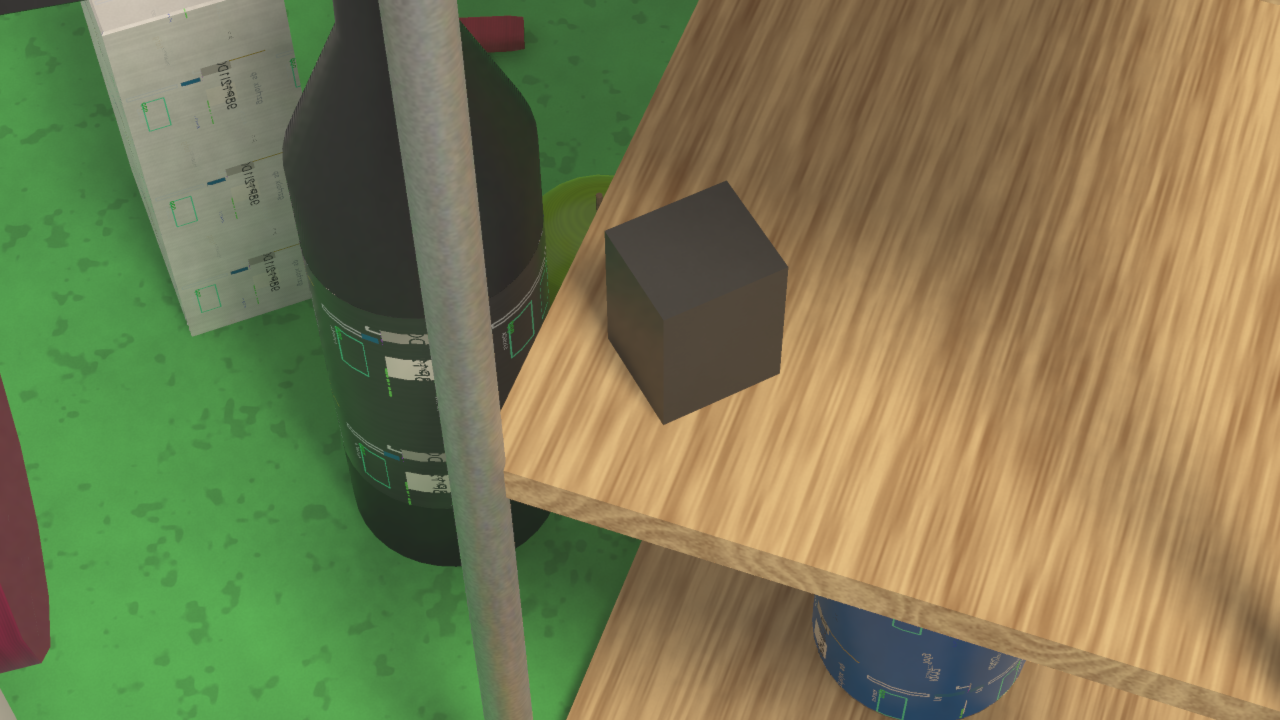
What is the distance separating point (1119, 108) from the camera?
23.36 inches

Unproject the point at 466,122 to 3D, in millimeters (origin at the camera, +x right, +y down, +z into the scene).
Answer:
(-34, -46, 425)

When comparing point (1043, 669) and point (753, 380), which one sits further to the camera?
point (1043, 669)

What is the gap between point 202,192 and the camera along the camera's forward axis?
77.7cm

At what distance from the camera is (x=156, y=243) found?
86.4cm

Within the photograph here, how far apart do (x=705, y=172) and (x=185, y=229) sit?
275mm

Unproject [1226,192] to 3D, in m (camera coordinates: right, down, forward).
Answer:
(0.155, -0.044, 0.576)

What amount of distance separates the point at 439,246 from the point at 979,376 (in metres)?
0.159

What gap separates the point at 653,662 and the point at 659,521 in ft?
0.758

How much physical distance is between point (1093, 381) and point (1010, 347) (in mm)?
22

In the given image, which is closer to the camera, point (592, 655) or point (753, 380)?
point (753, 380)

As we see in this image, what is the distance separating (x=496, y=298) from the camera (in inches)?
26.09

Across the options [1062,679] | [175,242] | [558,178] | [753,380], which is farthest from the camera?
[558,178]

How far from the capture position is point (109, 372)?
0.829 m

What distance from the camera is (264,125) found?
762 mm

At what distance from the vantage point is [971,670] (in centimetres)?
69.6

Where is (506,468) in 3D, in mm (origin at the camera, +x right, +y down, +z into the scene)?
(-32, 26, 528)

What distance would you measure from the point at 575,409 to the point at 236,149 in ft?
0.900

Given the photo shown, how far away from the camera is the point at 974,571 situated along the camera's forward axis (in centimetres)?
51.1

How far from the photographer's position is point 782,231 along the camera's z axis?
0.570 m

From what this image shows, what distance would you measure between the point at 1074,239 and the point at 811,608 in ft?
0.744

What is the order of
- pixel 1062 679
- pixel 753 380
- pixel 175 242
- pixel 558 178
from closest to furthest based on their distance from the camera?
pixel 753 380
pixel 1062 679
pixel 175 242
pixel 558 178
